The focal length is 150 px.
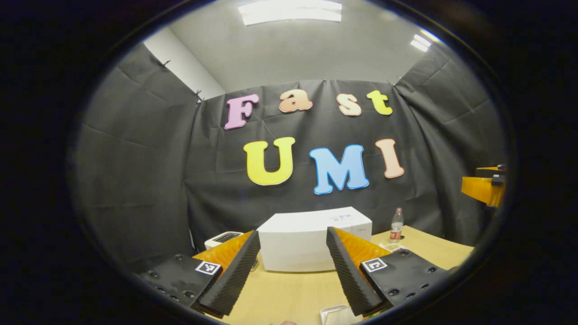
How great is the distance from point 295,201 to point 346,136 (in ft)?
1.949

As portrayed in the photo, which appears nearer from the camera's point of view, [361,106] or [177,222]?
[177,222]

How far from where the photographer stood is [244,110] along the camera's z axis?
3.446 feet

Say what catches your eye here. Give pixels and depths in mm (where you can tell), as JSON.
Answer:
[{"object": "white microwave", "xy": [298, 243], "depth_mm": 448}, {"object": "wooden table", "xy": [289, 293]}]

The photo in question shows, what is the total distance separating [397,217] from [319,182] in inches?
20.53

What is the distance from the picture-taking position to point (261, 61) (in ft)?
5.747

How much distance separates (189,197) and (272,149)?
732mm

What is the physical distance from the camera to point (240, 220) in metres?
0.825

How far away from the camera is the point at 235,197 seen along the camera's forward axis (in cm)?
86.1

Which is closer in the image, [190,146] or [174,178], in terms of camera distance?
[174,178]

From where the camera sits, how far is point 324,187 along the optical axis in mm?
862

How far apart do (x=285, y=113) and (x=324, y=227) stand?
897mm

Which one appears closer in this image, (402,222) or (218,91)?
(402,222)

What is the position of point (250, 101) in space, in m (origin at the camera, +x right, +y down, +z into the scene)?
(-0.327, -0.618, 1.085)

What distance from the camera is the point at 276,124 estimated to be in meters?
0.989

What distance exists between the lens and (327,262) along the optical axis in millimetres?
434

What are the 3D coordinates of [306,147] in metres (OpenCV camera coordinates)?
(0.114, -0.130, 0.927)

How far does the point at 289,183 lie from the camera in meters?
0.881
